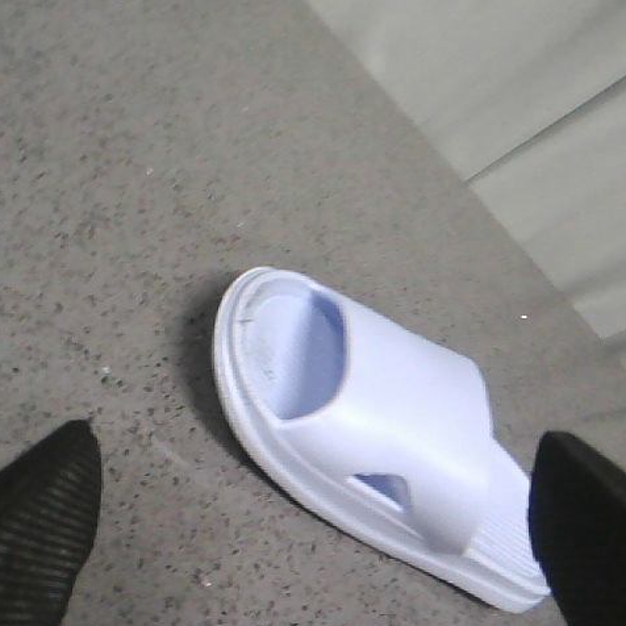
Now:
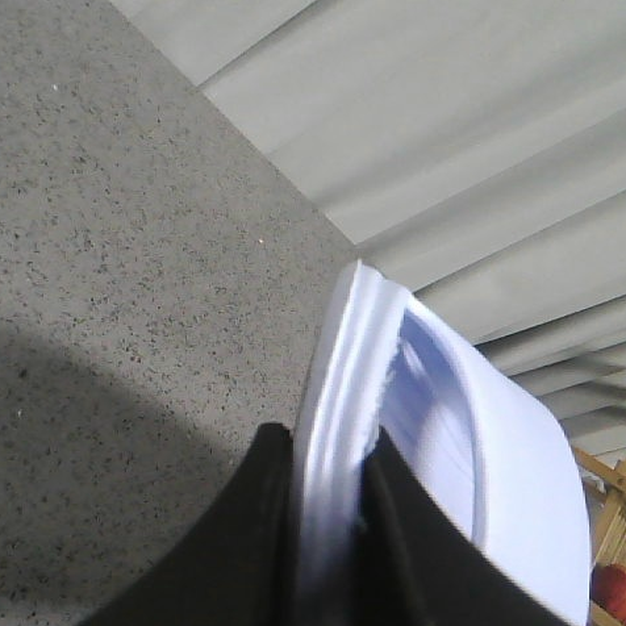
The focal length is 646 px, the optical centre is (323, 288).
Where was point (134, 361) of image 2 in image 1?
hidden
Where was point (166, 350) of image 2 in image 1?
hidden
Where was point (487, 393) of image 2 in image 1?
moved
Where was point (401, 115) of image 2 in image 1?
out of view
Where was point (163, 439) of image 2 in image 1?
hidden
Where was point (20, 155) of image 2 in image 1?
[361, 216]
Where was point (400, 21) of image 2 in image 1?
out of view
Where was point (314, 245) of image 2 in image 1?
[567, 331]
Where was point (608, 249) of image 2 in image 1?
out of view
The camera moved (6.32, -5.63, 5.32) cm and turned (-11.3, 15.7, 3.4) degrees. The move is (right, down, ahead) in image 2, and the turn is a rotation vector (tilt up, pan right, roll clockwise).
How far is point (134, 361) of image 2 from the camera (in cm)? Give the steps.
Match in image 1: hidden, so can't triangulate
Depth ≈ 34.7 cm
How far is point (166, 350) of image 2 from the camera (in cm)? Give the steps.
Match in image 1: hidden, so can't triangulate
Depth ≈ 37.3 cm
